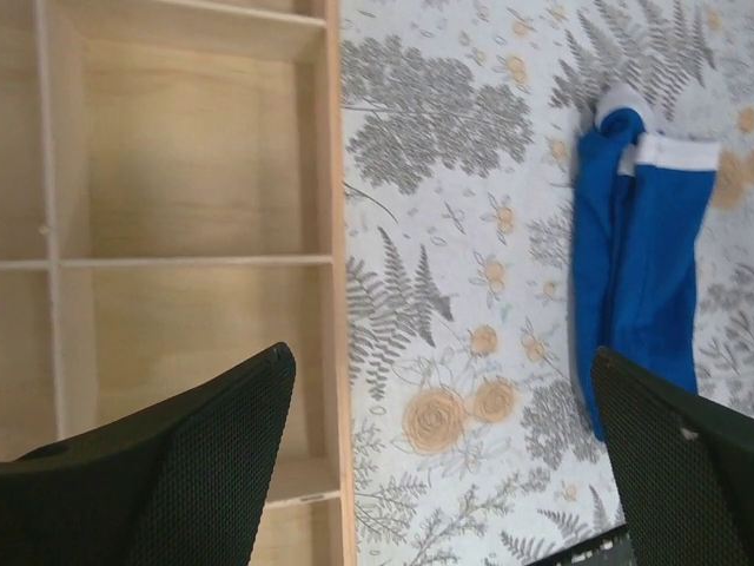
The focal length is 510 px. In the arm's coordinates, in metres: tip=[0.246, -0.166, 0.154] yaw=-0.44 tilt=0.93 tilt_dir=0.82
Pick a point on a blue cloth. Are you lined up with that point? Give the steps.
Blue cloth: pixel (641, 201)
Spot straight below the gripper: (347, 319)
Offset right in the picture ~ 0.178 m
Offset up in the picture ~ 0.074 m
Picture right, in the arm's axes = (cos(yaw), sin(yaw)) = (cos(-0.44), sin(-0.44)) = (0.905, -0.426)
Picture up, in the arm's axes = (-sin(yaw), cos(yaw)) = (0.426, 0.905)
Move = offset right * picture right + offset up * picture up = 0.178 * (0.905, -0.426) + 0.074 * (0.426, 0.905) = (0.193, -0.009) m
Target = tip + move = (0.246, -0.166) + (0.193, -0.009) = (0.439, -0.175) m
Distance to move = sqrt(0.193**2 + (-0.009)**2) = 0.193 m
Lined up (within 0.02 m)? 0.193 >= 0.02, so no
